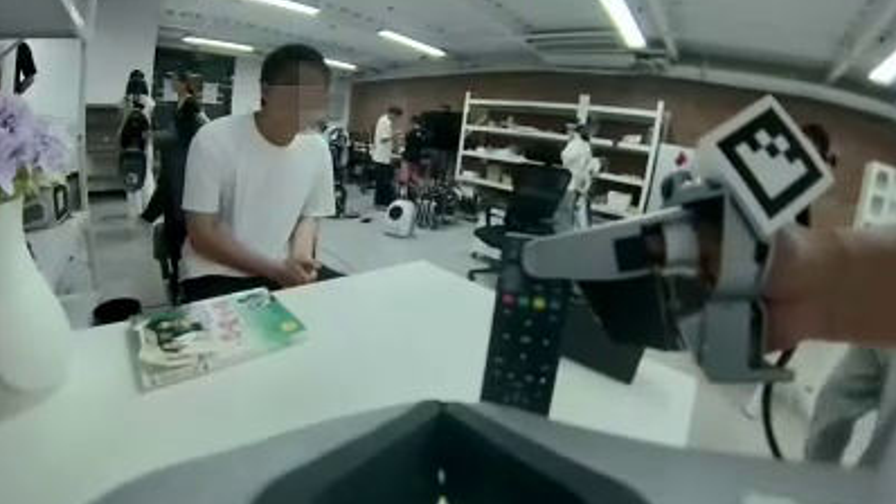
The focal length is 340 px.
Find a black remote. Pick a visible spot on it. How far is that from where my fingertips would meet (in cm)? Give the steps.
Where the fingertips would meet: pixel (451, 388), depth ≈ 11.0 cm
Black remote: pixel (525, 347), depth ≈ 21.2 cm
Ahead = object depth − fingertip depth = 21.2 − 11.0 = 10.2 cm
Right of the fingertips ≈ 5.6 cm
Down from the fingertips ≈ 2.2 cm
Total distance = √(ahead² + right² + down²) = √(10.2² + 5.6² + 2.2²) = 11.8 cm
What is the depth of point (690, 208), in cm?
16.8
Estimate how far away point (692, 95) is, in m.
3.50
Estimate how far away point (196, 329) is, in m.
0.38
